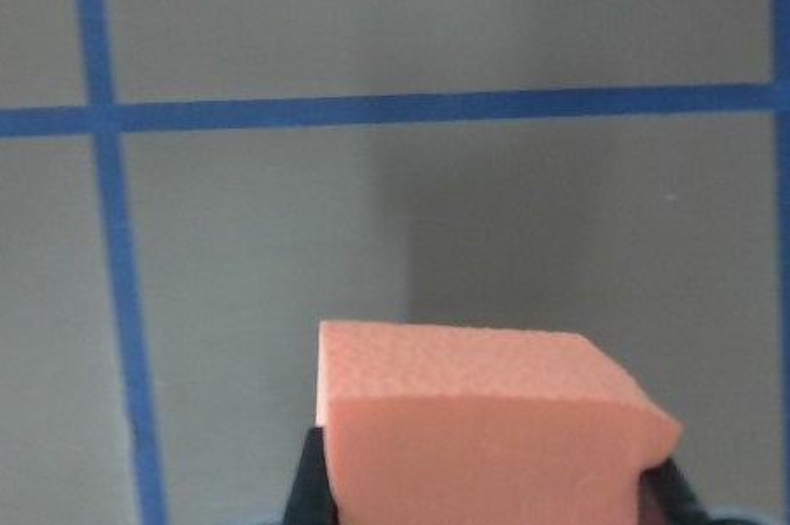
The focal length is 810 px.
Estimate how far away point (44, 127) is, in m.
0.285
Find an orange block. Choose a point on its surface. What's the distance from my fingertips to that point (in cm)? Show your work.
Where the fingertips would meet: at (481, 467), depth: about 15.9 cm
Orange block: at (488, 451), depth: about 12.5 cm
Forward = object depth - fingertip depth = 12.5 - 15.9 = -3.4 cm
Right of the fingertips: about -0.2 cm
Down from the fingertips: about -1.1 cm
Straight-line distance = sqrt(forward^2 + right^2 + down^2) = sqrt((-3.4)^2 + (-0.2)^2 + (-1.1)^2) = 3.6 cm
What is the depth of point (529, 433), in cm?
12.5
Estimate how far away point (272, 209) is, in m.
0.290
